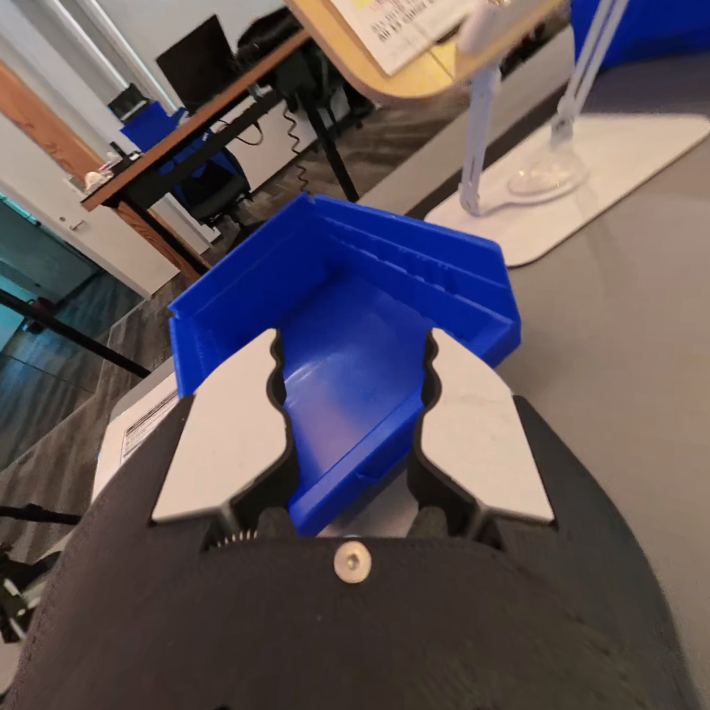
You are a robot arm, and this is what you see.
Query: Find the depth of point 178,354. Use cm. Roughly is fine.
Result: 27
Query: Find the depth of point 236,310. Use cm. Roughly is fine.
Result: 38
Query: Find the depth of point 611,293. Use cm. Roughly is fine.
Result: 22
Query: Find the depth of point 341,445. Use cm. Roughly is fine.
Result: 25
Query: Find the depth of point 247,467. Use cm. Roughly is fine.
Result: 7
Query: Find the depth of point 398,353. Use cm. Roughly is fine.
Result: 28
